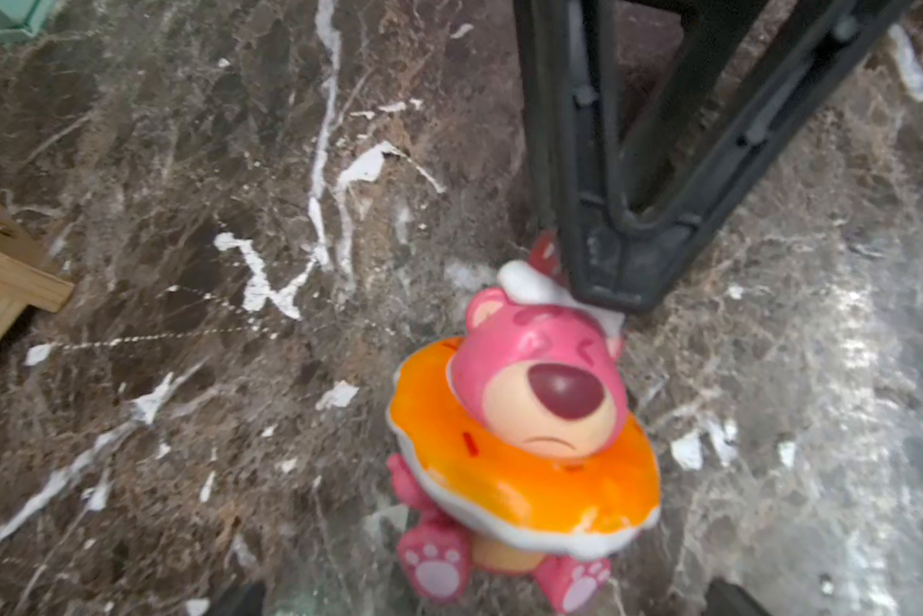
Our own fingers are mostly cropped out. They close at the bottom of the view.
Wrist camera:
> Determine the vertical component, in the gripper camera image, of the orange-and-pink toy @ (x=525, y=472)'s offset from the gripper's pointing line.
2.6 cm up
> By how much, and which way, is the orange-and-pink toy off to the side of the gripper?
0.7 cm right
